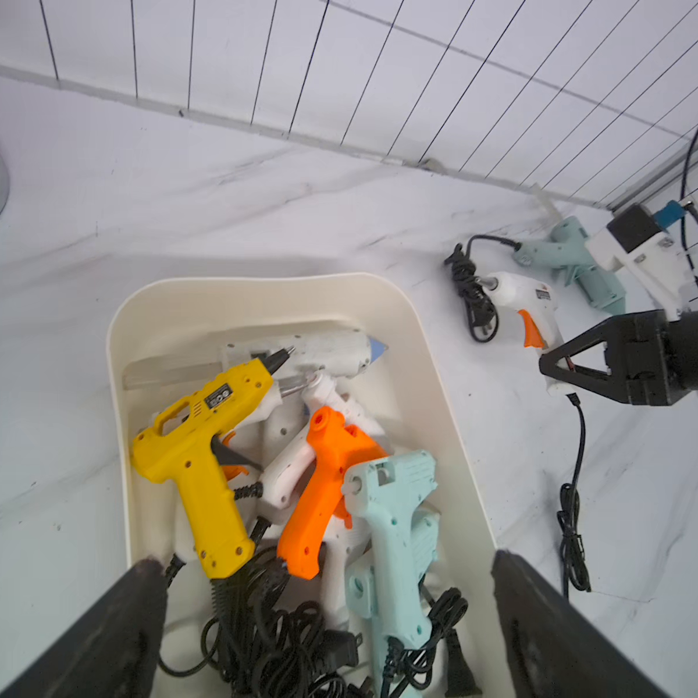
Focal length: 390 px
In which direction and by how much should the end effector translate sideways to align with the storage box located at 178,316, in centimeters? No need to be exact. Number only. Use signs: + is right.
-12
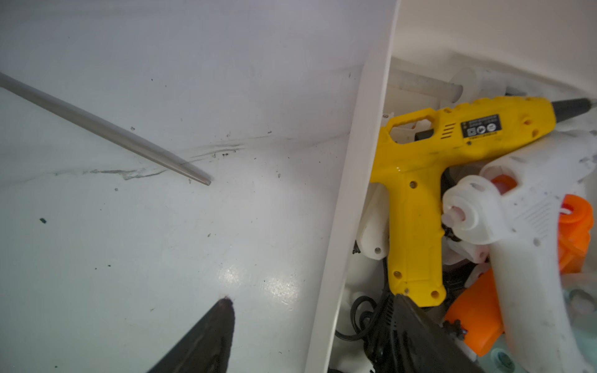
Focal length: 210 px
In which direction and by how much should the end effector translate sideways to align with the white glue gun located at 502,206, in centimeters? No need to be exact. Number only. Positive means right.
+9
